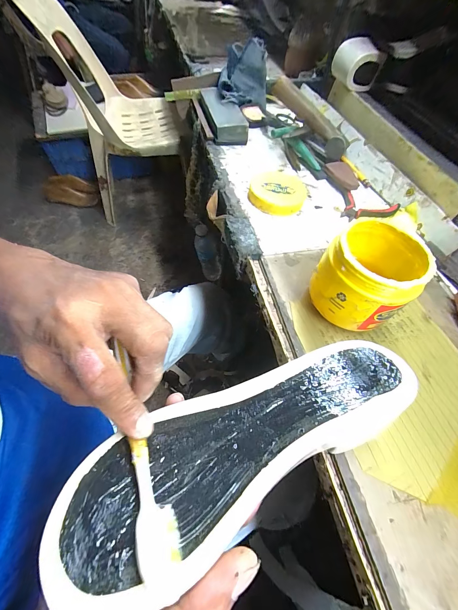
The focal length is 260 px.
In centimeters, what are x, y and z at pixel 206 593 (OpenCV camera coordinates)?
(-1.1, 14.5, 13.2)

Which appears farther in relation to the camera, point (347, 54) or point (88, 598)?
point (347, 54)

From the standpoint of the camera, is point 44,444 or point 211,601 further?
point 44,444

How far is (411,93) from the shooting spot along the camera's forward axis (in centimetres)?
55.6

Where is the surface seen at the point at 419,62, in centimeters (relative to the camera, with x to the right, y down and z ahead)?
(37.5, -47.8, 51.7)

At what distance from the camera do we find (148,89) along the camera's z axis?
139.9 centimetres

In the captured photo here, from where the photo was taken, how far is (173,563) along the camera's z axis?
0.135m

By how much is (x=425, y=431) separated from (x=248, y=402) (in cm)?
17.8

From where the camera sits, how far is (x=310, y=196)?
1.465ft

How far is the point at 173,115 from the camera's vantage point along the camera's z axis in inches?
44.23

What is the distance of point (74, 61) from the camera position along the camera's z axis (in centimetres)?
148.0

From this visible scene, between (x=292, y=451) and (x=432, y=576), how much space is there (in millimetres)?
148

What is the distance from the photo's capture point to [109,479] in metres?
0.164

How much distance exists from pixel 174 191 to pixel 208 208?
1092 mm

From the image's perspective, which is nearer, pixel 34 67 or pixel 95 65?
pixel 95 65

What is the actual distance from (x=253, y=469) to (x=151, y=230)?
145.3cm

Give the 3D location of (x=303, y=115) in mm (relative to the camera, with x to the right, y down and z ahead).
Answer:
(134, -343, 474)

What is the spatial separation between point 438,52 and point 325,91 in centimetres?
20.8

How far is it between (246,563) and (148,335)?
0.442 ft

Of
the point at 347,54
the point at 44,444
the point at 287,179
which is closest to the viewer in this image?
the point at 44,444

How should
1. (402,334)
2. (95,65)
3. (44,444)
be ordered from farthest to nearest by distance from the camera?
(95,65) > (402,334) > (44,444)

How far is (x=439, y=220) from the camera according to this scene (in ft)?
1.276

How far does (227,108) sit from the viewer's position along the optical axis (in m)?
0.533
